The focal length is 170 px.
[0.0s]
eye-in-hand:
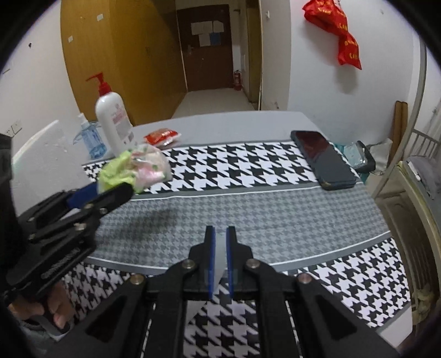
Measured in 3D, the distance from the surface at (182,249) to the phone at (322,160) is 265 millimeters.
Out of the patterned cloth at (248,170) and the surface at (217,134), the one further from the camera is the surface at (217,134).
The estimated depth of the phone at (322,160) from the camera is 257 millimeters.
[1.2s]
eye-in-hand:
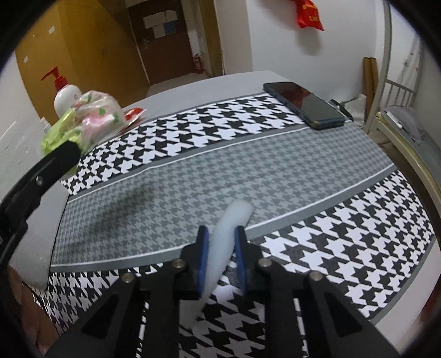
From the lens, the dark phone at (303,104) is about 223 millimeters away.
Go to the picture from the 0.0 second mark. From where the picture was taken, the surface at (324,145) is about 286 millimeters away.
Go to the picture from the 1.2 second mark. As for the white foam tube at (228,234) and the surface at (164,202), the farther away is the surface at (164,202).
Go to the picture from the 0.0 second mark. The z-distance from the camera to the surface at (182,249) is 184 millimeters.
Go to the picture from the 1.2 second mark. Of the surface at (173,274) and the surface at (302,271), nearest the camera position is the surface at (173,274).
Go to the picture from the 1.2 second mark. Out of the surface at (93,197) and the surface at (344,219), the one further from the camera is the surface at (93,197).
